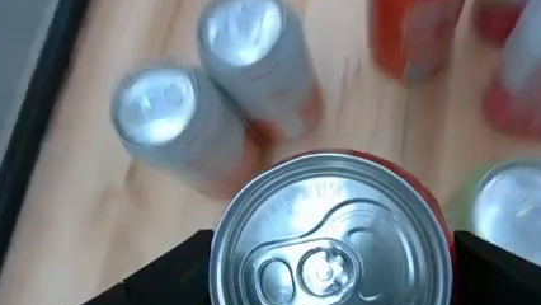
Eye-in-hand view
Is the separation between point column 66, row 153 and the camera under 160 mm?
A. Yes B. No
B
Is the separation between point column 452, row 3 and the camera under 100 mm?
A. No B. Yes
A
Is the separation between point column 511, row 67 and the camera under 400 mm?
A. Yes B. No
A
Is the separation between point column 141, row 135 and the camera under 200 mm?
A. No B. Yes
A
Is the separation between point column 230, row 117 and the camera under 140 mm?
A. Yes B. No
B
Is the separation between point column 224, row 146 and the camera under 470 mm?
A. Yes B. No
A
